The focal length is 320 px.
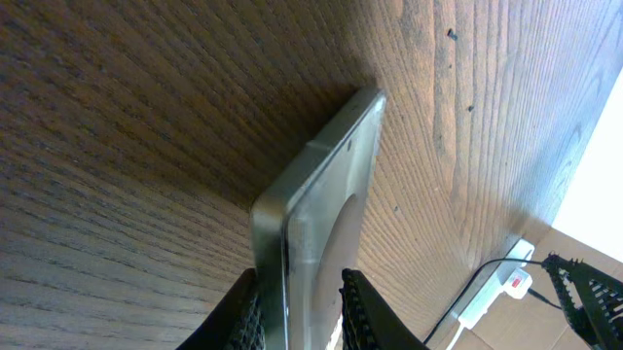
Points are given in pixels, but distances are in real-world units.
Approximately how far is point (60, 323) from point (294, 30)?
0.106 metres

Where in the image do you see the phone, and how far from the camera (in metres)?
(321, 210), 0.099 metres

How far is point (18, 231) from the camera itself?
0.071 m

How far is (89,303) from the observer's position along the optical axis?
0.091 m

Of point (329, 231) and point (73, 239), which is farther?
point (329, 231)

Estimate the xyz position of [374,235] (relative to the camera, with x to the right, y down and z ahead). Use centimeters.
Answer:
(3.6, 3.6, 19.0)

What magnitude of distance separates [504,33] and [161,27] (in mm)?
177

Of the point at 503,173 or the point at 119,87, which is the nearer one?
the point at 119,87

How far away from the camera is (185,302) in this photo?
11.5 cm

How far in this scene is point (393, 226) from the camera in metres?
0.201

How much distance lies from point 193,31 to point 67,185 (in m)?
0.046

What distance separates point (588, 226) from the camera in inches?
33.32

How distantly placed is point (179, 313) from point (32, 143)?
78mm

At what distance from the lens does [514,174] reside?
34.1 cm

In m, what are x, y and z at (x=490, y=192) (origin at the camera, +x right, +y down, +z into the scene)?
(0.174, 0.016, 0.310)

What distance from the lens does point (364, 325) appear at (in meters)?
0.069

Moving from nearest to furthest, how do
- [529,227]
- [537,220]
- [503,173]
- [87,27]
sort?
[87,27], [503,173], [529,227], [537,220]

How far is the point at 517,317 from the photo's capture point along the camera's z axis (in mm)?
930
